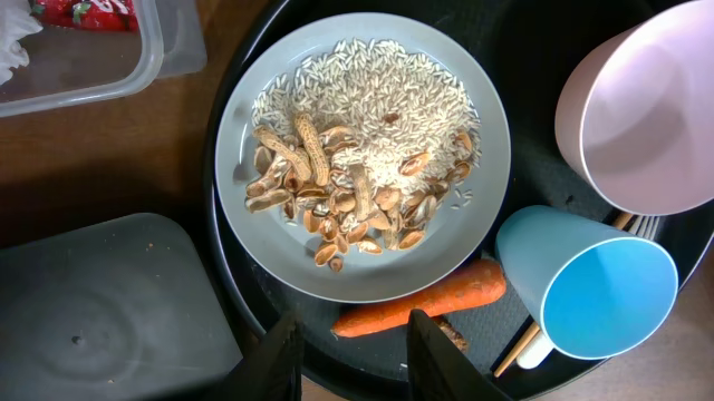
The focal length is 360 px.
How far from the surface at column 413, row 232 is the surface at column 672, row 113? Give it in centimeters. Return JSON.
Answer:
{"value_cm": 19.5}
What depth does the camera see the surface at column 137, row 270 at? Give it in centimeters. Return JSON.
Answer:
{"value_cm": 25.9}
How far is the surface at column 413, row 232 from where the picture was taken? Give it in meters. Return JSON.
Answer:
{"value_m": 0.255}
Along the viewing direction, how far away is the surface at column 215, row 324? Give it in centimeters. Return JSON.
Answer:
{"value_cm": 27.7}
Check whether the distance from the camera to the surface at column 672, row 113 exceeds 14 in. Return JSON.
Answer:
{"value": false}
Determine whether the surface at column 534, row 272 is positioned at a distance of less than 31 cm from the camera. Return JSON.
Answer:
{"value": true}
